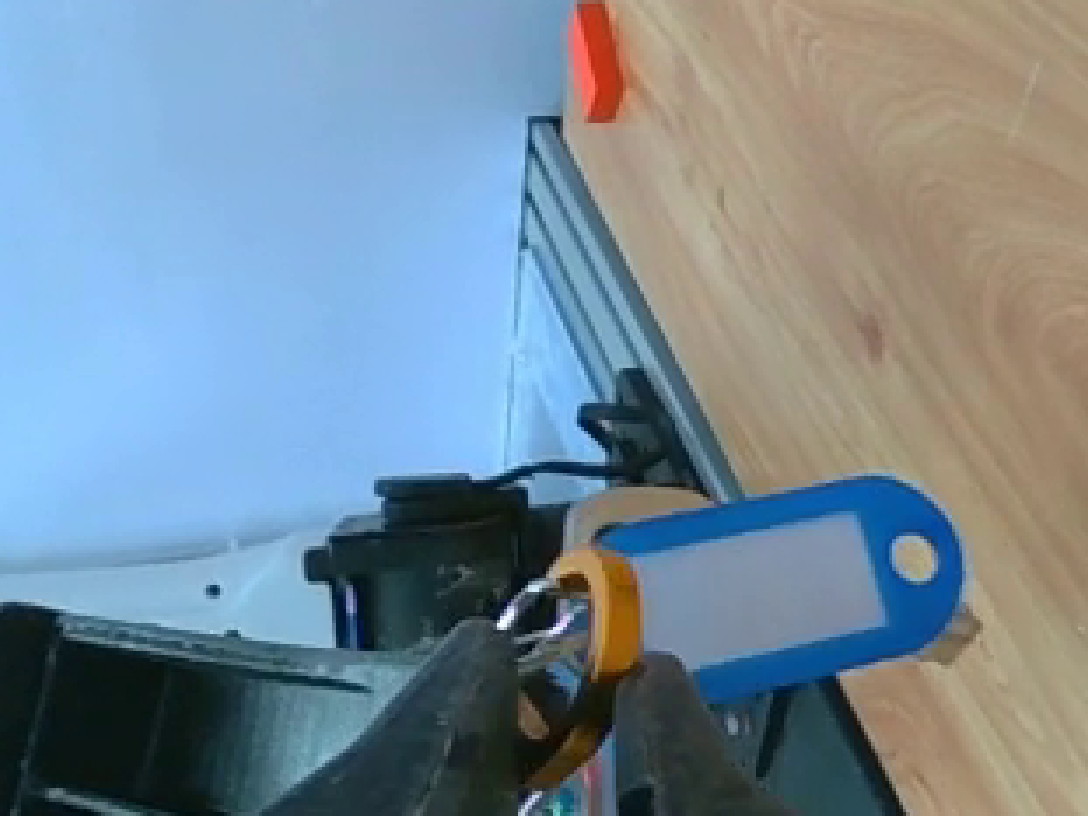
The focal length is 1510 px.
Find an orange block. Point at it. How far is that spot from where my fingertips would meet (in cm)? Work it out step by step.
Where the fingertips would meet: at (568, 661), depth: about 14.9 cm
Orange block: at (596, 57), depth: about 66.7 cm
Forward = object depth - fingertip depth = 66.7 - 14.9 = 51.8 cm
Right of the fingertips: about -0.9 cm
Down from the fingertips: about -20.5 cm
Straight-line distance = sqrt(forward^2 + right^2 + down^2) = sqrt(51.8^2 + (-0.9)^2 + (-20.5)^2) = 55.7 cm
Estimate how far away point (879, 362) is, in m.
0.448
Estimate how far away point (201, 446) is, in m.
0.894
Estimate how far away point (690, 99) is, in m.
0.583
